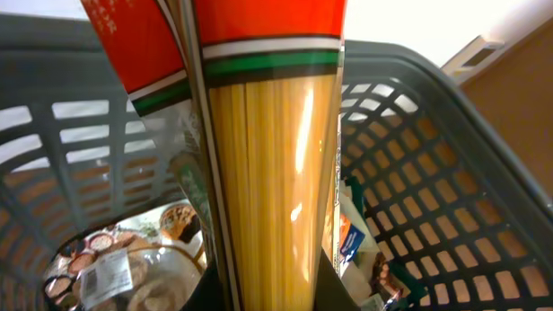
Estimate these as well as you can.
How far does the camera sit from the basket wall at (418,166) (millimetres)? It's 342 mm away.
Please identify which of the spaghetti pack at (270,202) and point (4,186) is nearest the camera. the spaghetti pack at (270,202)
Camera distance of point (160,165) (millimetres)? Roughly 254 mm.
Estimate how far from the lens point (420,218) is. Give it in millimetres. About 347 mm.
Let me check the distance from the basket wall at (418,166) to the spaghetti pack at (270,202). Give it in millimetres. Best guess: 332 mm.
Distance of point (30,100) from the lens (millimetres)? Roughly 146 mm.
